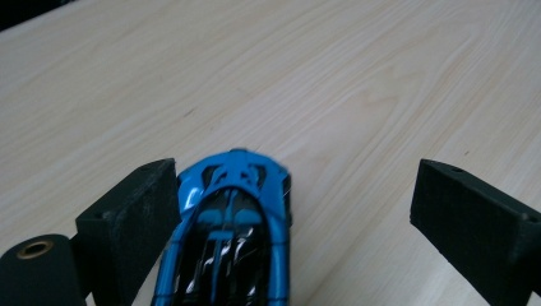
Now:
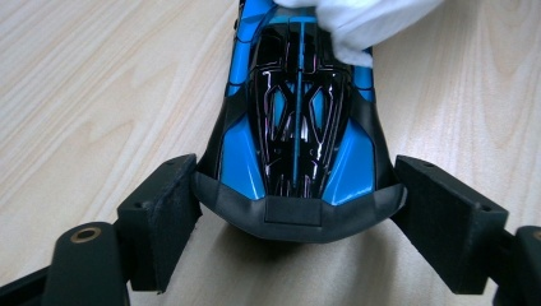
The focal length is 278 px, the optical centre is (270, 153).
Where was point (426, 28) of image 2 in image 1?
out of view
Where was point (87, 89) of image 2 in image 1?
[362, 71]
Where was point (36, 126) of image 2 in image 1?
[330, 84]
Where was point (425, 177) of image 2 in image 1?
on the gripper
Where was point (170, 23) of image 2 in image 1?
[417, 44]
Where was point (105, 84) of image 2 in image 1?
[374, 71]
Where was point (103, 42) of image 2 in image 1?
[370, 45]
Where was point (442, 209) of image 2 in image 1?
on the gripper
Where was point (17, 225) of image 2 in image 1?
[326, 134]
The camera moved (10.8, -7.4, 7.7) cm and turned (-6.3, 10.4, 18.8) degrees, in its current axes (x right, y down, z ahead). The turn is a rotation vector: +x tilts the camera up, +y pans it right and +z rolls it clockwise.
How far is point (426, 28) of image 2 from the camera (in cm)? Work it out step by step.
Same point in image 1: out of view, so can't triangulate
Depth by eye ≈ 15.7 cm
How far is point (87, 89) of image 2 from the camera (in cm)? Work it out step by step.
Same point in image 1: (362, 71)
Lens distortion: small
Without the rotation = (362, 71) rotated by (6.3, -10.4, -18.8) degrees = (276, 23)
Shift in x = 276 - 87 = 189 px
Pixels from centre = 276 - 270 = 6 px
Depth = (focal length · move right - pixels from centre · move ahead) / shift = (278 · 10.8 - 6 · 7.7) / 189 = (3002.4 - 46.2) / 189 = 2956.2 / 189 = 15.6 cm
